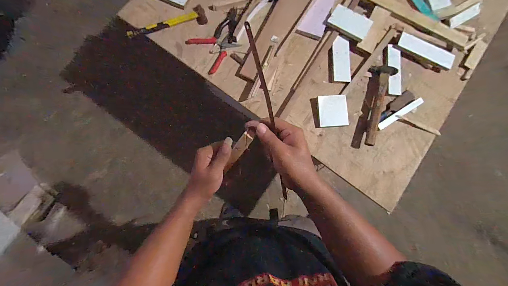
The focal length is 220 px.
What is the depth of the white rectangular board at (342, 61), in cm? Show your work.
Edge pixels: (339, 36), (341, 82)
Physical span ≈ 17.5 cm
Span in pixels = √((341 − 339)² + (82 − 36)²) = 46 px
Depth = focal length × physical span ÷ span in pixels = 220 × 17.5 ÷ 46 = 83.7 cm
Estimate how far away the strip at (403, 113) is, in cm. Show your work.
Edge pixels: (378, 128), (422, 99)
Physical span ≈ 19.4 cm
Span in pixels = √((422 − 378)² + (128 − 99)²) = 53 px
Depth = focal length × physical span ÷ span in pixels = 220 × 19.4 ÷ 53 = 80.5 cm
